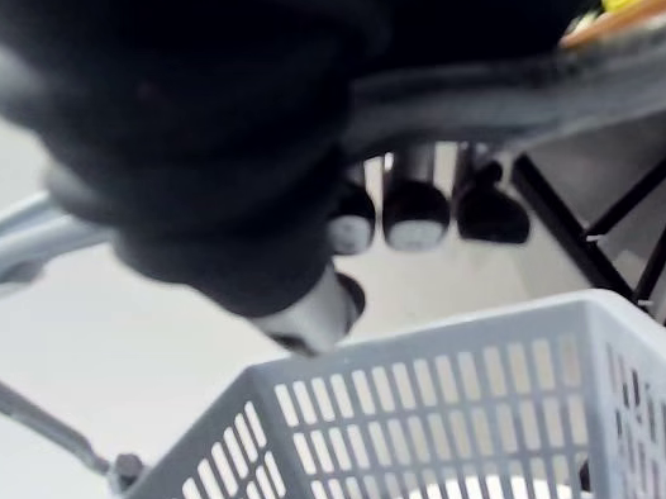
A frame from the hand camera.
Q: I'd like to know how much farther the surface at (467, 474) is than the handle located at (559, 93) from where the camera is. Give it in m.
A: 0.193 m
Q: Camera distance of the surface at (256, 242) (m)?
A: 0.069 m
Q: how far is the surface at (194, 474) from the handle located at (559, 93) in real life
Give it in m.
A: 0.258 m
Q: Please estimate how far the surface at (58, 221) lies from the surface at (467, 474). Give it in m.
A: 0.287 m
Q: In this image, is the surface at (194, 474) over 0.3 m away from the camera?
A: nope
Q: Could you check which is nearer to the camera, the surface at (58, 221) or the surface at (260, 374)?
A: the surface at (58, 221)
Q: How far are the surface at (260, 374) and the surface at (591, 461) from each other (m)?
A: 0.221 m
